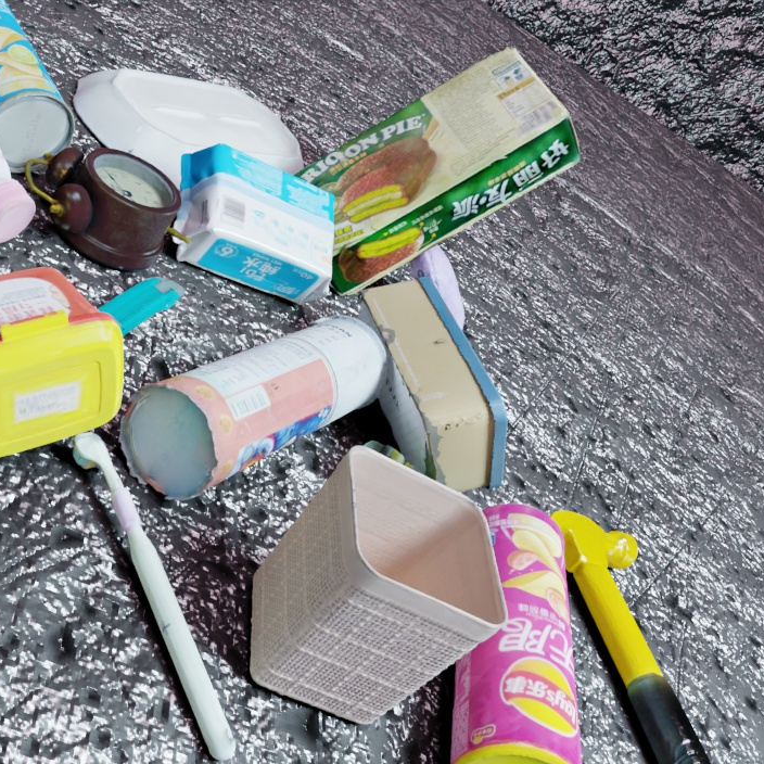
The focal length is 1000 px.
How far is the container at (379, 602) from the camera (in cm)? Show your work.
Opposite edges: (461, 493), (301, 702)
True span across the line of sight: about 13.8 cm
Span in pixels = sqrt((461 - 301)^2 + (702 - 493)^2) = 263 px
Distance = focal length * true span / span in pixels = 1000 * 13.8 / 263 = 52.5 cm
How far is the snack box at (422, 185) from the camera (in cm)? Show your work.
Opposite edges: (333, 248), (568, 111)
True span across the line of sight: about 23.8 cm
Span in pixels = sqrt((568 - 333)^2 + (248 - 111)^2) = 272 px
Distance = focal length * true span / span in pixels = 1000 * 23.8 / 272 = 87.5 cm
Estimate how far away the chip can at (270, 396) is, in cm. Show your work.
Opposite edges: (124, 457), (386, 355)
True span across the line of sight: about 18.1 cm
Span in pixels = sqrt((386 - 124)^2 + (457 - 355)^2) = 281 px
Distance = focal length * true span / span in pixels = 1000 * 18.1 / 281 = 64.4 cm
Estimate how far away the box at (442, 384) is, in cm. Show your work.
Opposite edges: (393, 283), (476, 488)
True span across the line of sight: about 16.2 cm
Span in pixels = sqrt((476 - 393)^2 + (488 - 283)^2) = 221 px
Distance = focal length * true span / span in pixels = 1000 * 16.2 / 221 = 73.3 cm
